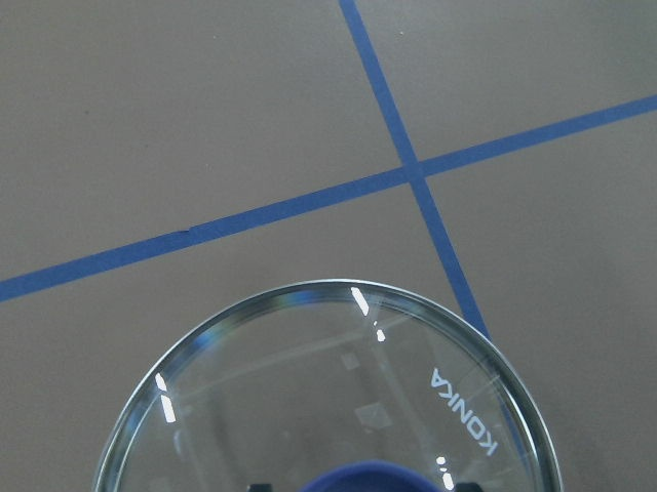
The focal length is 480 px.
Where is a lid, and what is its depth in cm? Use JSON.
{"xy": [293, 399], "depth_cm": 21.6}
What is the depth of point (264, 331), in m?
0.217
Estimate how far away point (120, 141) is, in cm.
25.8
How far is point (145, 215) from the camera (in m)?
0.252
